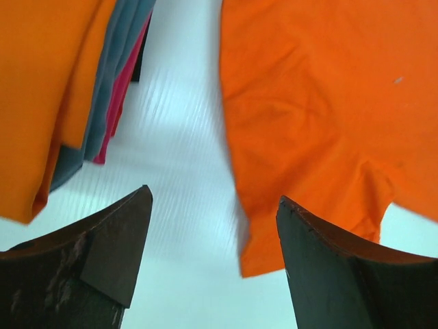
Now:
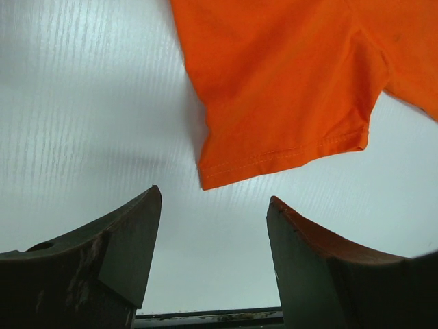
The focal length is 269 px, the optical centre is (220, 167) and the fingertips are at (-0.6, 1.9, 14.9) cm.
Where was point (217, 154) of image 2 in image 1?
[255, 252]
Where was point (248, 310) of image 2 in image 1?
out of view
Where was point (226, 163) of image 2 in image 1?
[261, 257]
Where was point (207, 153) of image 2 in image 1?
[247, 250]
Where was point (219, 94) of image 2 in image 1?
[259, 209]
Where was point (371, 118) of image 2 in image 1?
[382, 225]
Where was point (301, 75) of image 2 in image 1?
[322, 193]
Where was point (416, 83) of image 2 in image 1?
[420, 198]
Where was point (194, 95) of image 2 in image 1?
[241, 210]
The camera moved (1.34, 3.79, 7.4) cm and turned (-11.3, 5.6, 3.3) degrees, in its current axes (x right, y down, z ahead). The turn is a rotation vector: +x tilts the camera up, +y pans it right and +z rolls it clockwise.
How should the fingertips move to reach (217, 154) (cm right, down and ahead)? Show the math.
Match in image 1: (255, 252)
Lens distortion: small
Corrected for the turn = (255, 252) rotated by (11.3, -5.6, -3.3) degrees = (231, 195)
Disparity in y = 195 − 154 = 41 px
Pixels from centre = 195 − 167 = 28 px
Depth = (focal length × move down − pixels from centre × move ahead) ÷ disparity = (269 × 3.79 − 28 × 7.4) ÷ 41 = (1019.51 − 207.2) ÷ 41 = 812.31 ÷ 41 = 19.8 cm
Right of the camera = (x − centre x) × depth ÷ focal length = (217 − 220) × 19.8 ÷ 269 = -0.2 cm
Down from the camera = (y − centre y) × depth ÷ focal length = (154 − 167) × 19.8 ÷ 269 = -1.0 cm
Offset = (right, down, depth) − fingertips = (-0.2, -1.0, 19.8) − (-0.6, 1.9, 14.9) = (0.4, -2.9, 4.9) cm
Would the fingertips close on that exact spot? no
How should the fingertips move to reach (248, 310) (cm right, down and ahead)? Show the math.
Match in image 1: out of view, so can't triangulate
Depth by eye ≈ 27.7 cm
Right of the camera ≈ 2.9 cm
Down from the camera ≈ 14.9 cm
Offset = (right, down, depth) − fingertips = (2.9, 14.9, 27.7) − (-0.6, 1.9, 14.9) = (3.5, 13.0, 12.8) cm
Would the fingertips close on that exact spot? no
